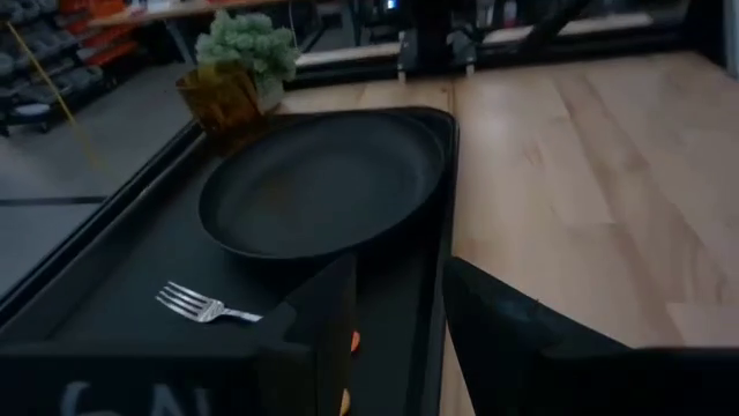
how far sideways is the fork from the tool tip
15.4 cm to the left
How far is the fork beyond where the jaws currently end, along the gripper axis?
16.8 cm
